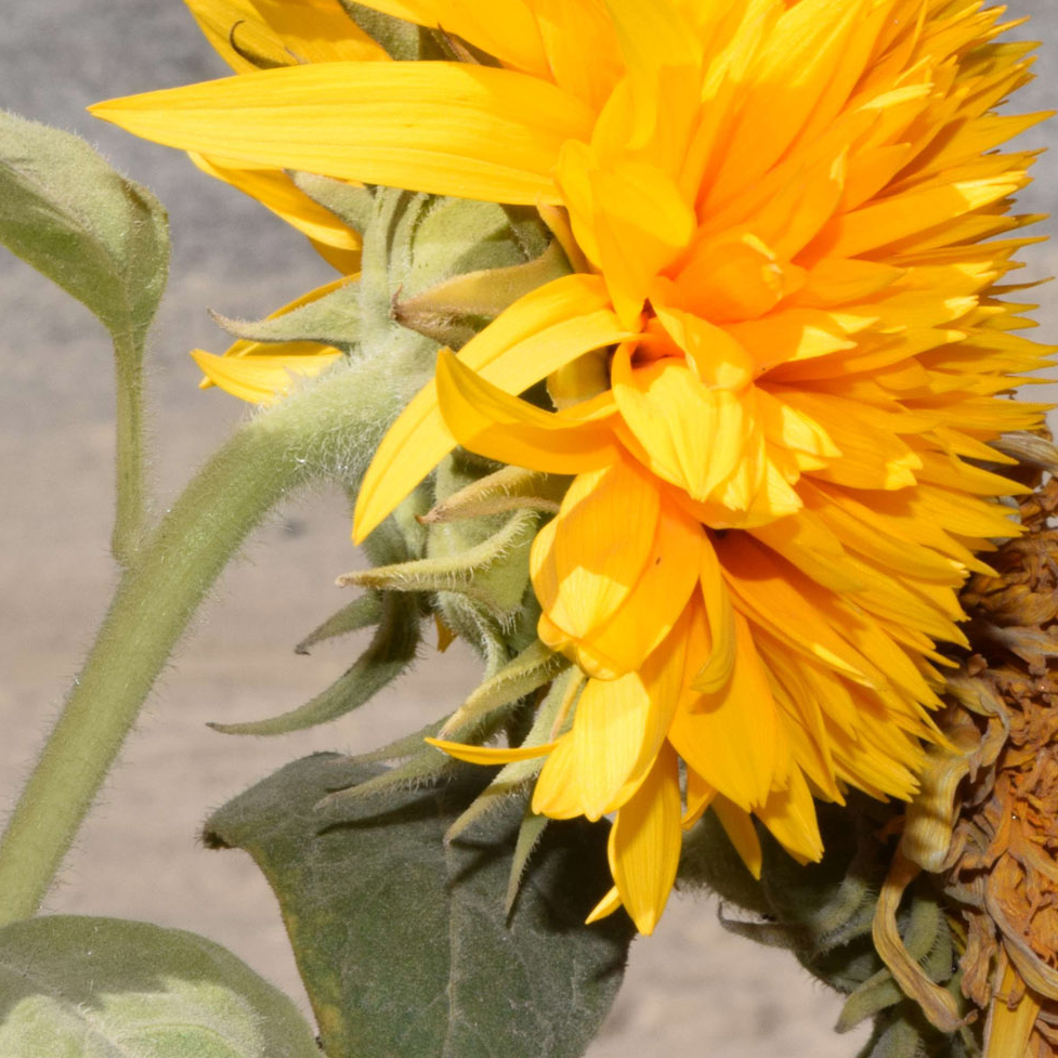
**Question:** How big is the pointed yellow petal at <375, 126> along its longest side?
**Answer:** Approx. 5.1 centimeters.

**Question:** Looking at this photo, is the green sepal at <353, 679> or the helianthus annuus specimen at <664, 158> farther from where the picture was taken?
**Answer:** The green sepal.

